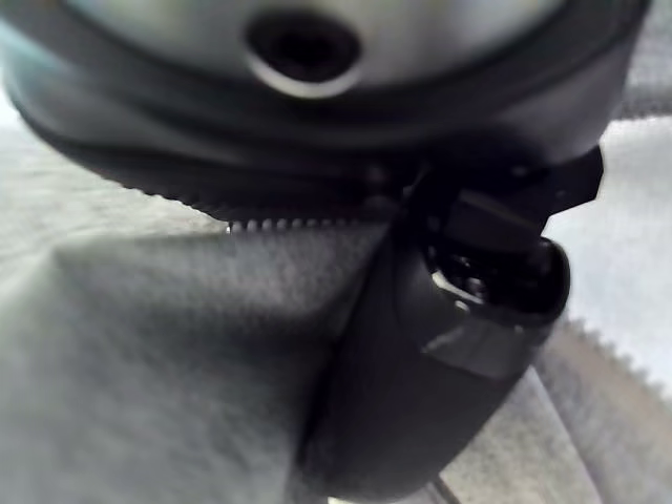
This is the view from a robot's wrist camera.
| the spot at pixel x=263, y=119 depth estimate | 5.6 centimeters |
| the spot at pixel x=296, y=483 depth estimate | 8.5 centimeters |
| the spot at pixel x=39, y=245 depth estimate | 7.3 centimeters |
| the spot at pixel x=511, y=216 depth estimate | 6.3 centimeters |
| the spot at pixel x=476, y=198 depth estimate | 6.4 centimeters |
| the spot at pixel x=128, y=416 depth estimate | 6.4 centimeters |
